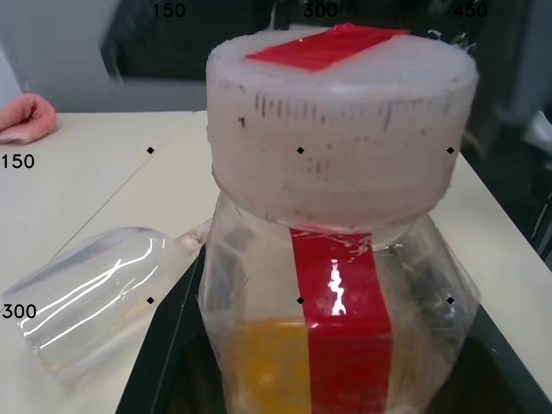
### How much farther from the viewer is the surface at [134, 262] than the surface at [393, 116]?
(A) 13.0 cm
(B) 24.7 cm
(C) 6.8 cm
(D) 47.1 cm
A

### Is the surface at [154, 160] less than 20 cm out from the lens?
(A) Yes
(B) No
B

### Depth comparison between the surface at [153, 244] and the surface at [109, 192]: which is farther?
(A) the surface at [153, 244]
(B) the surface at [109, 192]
B

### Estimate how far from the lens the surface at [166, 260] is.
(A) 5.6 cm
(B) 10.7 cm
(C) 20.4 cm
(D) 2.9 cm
C

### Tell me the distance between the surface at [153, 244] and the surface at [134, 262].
1.5 cm

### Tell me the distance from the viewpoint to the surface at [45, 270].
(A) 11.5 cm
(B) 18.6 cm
B

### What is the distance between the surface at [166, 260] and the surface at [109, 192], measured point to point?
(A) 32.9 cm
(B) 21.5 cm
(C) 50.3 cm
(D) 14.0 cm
B

